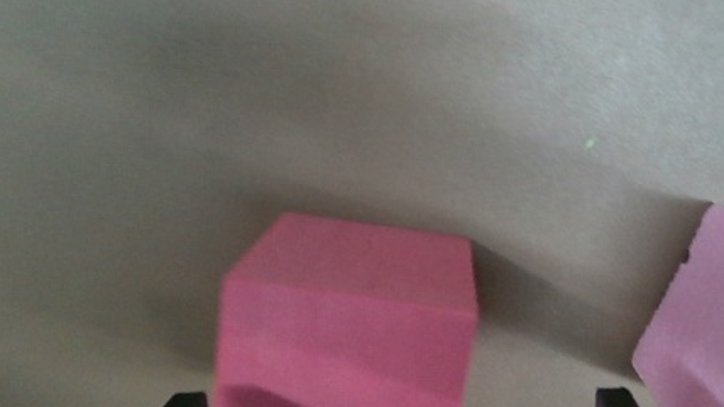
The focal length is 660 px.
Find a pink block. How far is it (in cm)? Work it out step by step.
Position in the image: (347, 326)
Edges: (216, 354), (463, 383)
Apparent size = sqrt((463 - 216)**2 + (383 - 354)**2) = 249 px
True size ~ 5.7 cm
Depth = focal length * true size / apparent size = 660 * 5.7 / 249 = 15.1 cm
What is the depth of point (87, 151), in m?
0.20
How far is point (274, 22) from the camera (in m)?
0.19
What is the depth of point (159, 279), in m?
0.21
